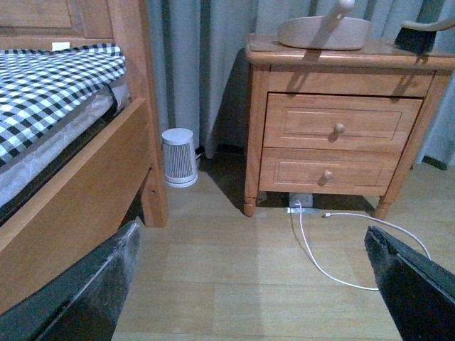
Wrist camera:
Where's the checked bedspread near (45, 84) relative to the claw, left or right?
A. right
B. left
B
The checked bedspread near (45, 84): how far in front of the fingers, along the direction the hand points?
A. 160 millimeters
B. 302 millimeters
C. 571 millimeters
B
